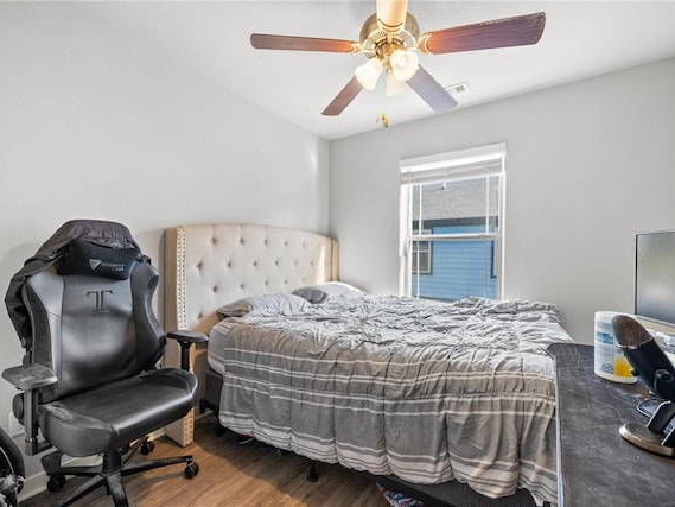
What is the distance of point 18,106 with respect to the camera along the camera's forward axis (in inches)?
63.5

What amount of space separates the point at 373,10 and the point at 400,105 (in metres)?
1.20

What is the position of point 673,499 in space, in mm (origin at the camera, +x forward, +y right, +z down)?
(529, 581, 425)

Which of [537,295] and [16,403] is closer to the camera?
[16,403]

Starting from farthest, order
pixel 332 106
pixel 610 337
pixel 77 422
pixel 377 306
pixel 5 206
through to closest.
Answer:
pixel 377 306, pixel 332 106, pixel 5 206, pixel 77 422, pixel 610 337

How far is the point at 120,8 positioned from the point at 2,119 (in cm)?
84

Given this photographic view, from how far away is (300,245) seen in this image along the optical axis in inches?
128

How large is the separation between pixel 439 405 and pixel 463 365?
0.19m

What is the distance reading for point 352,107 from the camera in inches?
115

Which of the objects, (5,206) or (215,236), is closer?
(5,206)

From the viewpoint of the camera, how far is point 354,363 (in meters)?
1.50

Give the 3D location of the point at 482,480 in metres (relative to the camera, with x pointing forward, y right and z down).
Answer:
(1.16, 0.54, 0.84)

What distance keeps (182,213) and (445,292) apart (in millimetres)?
2521

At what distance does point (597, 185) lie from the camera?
2.39 m

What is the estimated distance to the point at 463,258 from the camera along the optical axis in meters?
3.14

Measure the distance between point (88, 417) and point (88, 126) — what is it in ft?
5.04

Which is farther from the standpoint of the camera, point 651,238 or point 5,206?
point 5,206

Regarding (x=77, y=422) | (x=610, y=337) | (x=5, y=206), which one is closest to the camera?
(x=610, y=337)

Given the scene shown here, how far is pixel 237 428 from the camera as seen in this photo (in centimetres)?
185

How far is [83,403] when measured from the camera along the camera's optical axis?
1430mm

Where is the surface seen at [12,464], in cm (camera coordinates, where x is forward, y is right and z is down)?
(125, -124, 81)

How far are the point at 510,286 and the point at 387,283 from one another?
1.20 metres

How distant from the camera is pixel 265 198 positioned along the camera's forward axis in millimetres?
2993
